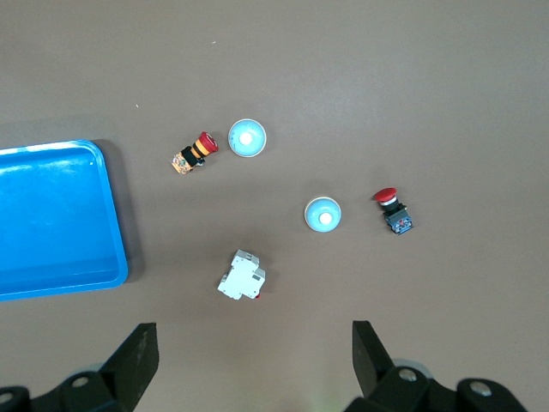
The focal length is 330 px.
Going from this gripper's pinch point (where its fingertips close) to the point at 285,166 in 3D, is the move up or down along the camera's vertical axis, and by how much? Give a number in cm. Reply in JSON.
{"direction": "up", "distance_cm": 13.2}

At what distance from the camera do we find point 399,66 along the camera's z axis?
54.4 centimetres

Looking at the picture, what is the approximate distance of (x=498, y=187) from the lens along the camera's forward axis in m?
0.584

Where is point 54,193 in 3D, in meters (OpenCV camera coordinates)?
(-0.397, -0.025, 0.588)

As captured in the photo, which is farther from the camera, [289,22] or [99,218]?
[99,218]

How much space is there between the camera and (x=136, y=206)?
595mm

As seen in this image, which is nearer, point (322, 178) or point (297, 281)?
point (322, 178)

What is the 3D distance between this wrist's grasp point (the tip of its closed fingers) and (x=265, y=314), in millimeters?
496

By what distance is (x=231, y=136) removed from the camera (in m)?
0.545

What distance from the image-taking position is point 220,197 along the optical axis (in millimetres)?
591

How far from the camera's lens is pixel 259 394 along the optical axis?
2.211 ft

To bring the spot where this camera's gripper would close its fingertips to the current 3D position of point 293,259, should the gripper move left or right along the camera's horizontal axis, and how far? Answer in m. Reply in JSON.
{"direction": "right", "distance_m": 0.043}

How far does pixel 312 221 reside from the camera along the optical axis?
1.894 feet

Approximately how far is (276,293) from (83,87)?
0.495m

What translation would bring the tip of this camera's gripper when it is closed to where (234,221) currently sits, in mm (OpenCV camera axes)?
(-65, -35, 436)

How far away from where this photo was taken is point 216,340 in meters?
0.649

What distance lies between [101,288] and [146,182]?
0.212 metres

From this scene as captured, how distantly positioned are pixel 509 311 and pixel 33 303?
919 millimetres

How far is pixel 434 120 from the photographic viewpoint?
22.12 inches

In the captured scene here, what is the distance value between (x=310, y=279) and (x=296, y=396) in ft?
0.845

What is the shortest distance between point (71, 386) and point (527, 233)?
724 mm

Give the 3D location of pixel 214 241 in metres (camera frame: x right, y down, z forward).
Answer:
(-0.114, 0.063, 0.608)

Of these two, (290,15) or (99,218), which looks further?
(99,218)

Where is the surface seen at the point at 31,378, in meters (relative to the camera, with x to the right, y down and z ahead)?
(-0.498, 0.348, 0.669)

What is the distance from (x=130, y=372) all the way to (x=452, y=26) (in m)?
0.639
